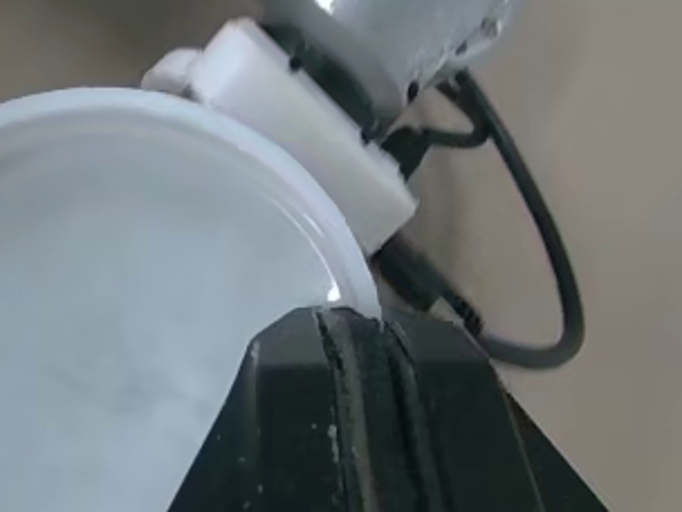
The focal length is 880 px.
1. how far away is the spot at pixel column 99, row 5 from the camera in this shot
Roughly 25.8 centimetres from the viewpoint.
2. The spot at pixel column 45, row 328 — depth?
Roughly 10.4 centimetres.
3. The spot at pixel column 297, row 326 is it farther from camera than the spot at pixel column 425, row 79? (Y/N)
N
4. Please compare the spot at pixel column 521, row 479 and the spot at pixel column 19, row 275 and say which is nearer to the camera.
the spot at pixel column 521, row 479
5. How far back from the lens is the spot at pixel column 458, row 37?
I'd say 22.6 centimetres.
